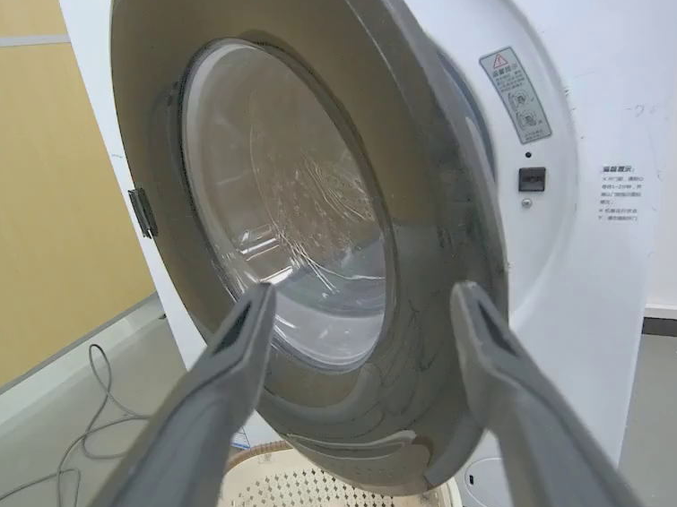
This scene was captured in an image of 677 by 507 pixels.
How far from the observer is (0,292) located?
975 millimetres

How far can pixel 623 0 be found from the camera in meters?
0.299

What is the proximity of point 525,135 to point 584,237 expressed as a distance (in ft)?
0.336

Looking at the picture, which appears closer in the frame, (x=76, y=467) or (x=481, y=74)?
(x=481, y=74)

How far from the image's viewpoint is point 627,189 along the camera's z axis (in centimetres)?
34.2

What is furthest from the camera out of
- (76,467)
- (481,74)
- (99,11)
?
(76,467)

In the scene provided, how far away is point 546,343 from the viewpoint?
42.8 centimetres

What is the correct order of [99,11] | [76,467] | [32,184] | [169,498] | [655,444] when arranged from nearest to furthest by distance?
[169,498], [99,11], [655,444], [76,467], [32,184]

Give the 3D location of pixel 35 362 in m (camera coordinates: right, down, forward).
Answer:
(-0.718, 0.258, 1.038)

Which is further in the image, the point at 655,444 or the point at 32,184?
the point at 32,184

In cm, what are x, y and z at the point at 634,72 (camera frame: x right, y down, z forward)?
(21.6, -13.3, 31.1)

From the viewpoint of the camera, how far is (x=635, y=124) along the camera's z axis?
1.058ft

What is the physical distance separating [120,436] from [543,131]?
94.0cm

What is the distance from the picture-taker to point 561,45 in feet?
1.070

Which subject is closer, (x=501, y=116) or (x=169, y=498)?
(x=169, y=498)

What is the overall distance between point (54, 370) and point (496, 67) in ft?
3.899

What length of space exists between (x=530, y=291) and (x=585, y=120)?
0.169 meters

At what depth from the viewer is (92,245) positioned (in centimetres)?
115.2

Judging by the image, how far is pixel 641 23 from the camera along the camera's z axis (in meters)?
0.299

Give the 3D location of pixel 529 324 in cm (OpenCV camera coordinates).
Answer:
(19.1, 7.1, 42.7)

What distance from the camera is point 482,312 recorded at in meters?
0.097

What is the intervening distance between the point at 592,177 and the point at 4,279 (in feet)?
3.767

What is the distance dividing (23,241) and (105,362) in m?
0.366
